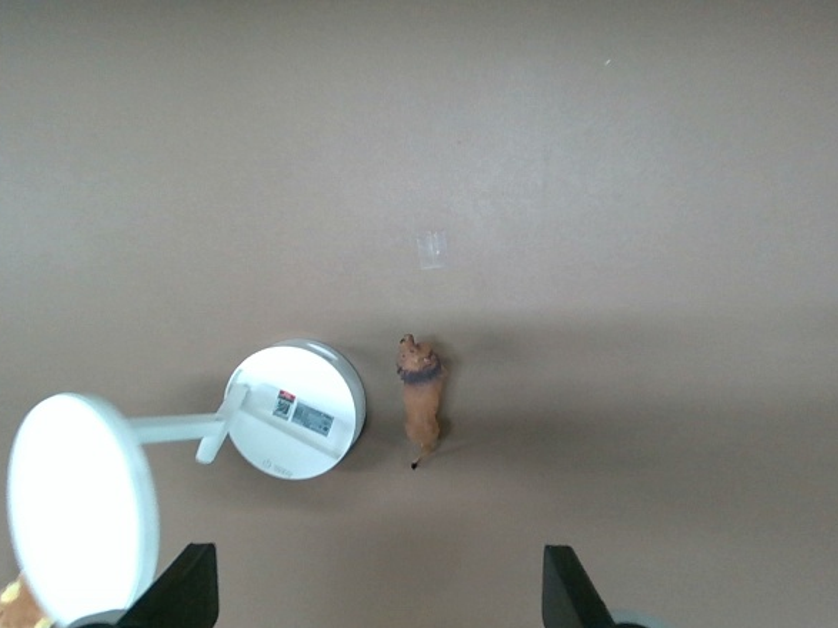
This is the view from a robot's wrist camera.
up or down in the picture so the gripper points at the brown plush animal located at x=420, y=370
Up.
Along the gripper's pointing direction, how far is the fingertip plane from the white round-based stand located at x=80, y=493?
Around 100 mm.
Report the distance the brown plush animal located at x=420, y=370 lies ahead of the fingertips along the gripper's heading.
Around 241 mm.
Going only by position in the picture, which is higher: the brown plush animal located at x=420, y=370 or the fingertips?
The brown plush animal located at x=420, y=370.
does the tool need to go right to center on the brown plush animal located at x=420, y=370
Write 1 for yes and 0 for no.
1
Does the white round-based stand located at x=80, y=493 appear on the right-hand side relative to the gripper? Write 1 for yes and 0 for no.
0
